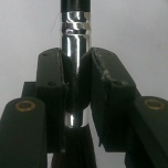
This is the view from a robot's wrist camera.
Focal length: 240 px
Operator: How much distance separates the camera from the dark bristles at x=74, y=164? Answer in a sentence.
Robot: In this image, the depth of the dark bristles at x=74, y=164 is roughly 9.1 cm.
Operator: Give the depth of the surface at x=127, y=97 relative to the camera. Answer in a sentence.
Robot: The surface at x=127, y=97 sits 7.7 cm from the camera.
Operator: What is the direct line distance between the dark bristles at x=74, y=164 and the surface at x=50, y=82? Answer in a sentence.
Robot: The actual distance between the dark bristles at x=74, y=164 and the surface at x=50, y=82 is close to 3.5 cm.
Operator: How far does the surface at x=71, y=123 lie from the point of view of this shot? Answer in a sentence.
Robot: Looking through the camera, the surface at x=71, y=123 is about 9.2 cm away.
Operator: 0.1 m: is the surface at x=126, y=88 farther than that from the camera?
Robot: no
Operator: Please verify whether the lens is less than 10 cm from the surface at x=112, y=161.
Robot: no
